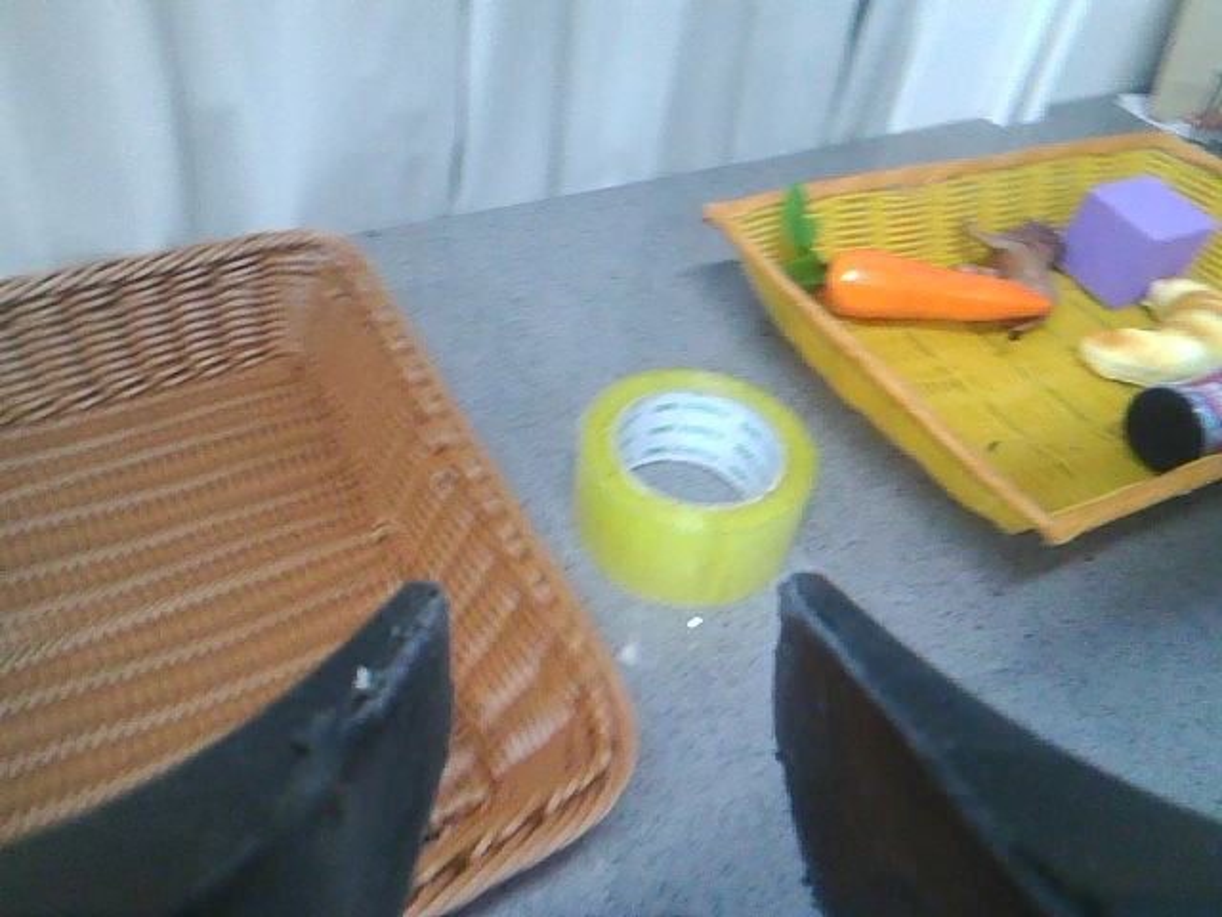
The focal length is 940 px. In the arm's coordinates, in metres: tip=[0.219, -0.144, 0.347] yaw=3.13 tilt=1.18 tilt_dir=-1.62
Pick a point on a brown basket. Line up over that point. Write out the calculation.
Brown basket: pixel (239, 453)
Spot straight below the gripper: below the image
Offset right in the image ≈ -0.141 m
Offset up in the image ≈ 0.246 m
Image right, in the arm's axes = (cos(yaw), sin(yaw)) = (cos(3.13), sin(3.13)) = (-1.000, 0.012)
Image up, in the arm's axes = (-sin(yaw), cos(yaw)) = (-0.012, -1.000)
Move = offset right × image right + offset up × image up = -0.141 × (-1.000, 0.012) + 0.246 × (-0.012, -1.000) = (0.138, -0.248) m
Target = tip + move = (0.219, -0.144) + (0.138, -0.248) = (0.357, -0.392) m
Length of the move = √(0.138² + (-0.248)²) = 0.284 m
Lined up before moving (within 0.02 m)? 0.284 ≥ 0.02, so no
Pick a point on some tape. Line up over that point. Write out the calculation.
Tape: pixel (680, 553)
Spot straight below the gripper: below the image
Offset right in the image ≈ 0.060 m
Offset up in the image ≈ 0.192 m
Image right, in the arm's axes = (cos(yaw), sin(yaw)) = (cos(3.13), sin(3.13)) = (-1.000, 0.012)
Image up, in the arm's axes = (-sin(yaw), cos(yaw)) = (-0.012, -1.000)
Move = offset right × image right + offset up × image up = 0.060 × (-1.000, 0.012) + 0.192 × (-0.012, -1.000) = (-0.062, -0.191) m
Target = tip + move = (0.219, -0.144) + (-0.062, -0.191) = (0.157, -0.335) m
Length of the move = √((-0.062)² + (-0.191)²) = 0.201 m
Lined up before moving (within 0.02 m)? 0.201 ≥ 0.02, so no
